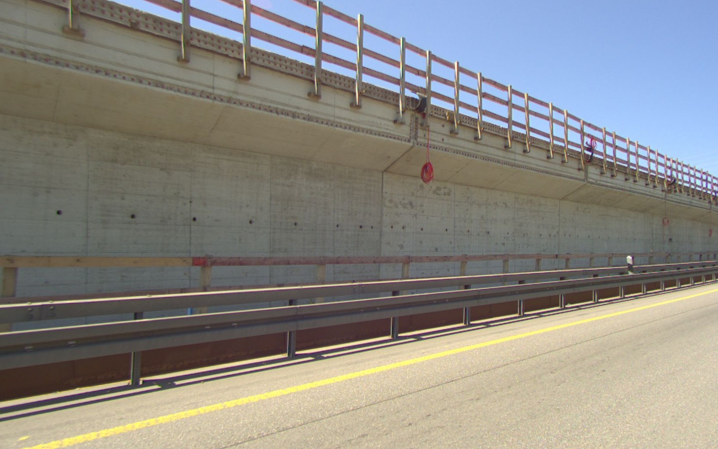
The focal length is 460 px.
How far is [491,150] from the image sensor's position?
1381cm

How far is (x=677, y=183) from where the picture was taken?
2545cm

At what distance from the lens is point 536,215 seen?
1749 cm

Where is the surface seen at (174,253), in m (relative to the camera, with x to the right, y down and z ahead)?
(-3.48, 0.53, 8.61)

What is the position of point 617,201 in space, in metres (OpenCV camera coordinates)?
(12.22, -1.02, 22.02)

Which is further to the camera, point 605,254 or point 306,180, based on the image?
point 605,254

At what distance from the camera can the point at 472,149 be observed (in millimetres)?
13184

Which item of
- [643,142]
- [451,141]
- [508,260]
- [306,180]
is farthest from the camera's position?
[643,142]

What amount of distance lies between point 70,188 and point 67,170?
0.91ft

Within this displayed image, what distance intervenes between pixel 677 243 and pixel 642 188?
9939mm

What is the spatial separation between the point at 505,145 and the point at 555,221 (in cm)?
571

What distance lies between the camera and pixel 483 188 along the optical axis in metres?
15.2

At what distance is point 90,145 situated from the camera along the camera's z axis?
7772mm

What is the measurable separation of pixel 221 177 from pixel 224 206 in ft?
1.81

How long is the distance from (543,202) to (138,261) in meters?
15.3

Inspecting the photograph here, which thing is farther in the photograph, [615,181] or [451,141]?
[615,181]

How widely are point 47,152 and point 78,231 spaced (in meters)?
1.28

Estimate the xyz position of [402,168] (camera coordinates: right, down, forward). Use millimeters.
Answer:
(1162, -1448, 12432)

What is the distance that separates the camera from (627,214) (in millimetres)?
23350

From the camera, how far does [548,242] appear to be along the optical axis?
1798 cm

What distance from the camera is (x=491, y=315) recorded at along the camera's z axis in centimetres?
1042

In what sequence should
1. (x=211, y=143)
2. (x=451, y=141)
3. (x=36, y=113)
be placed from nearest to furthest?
(x=36, y=113) → (x=211, y=143) → (x=451, y=141)
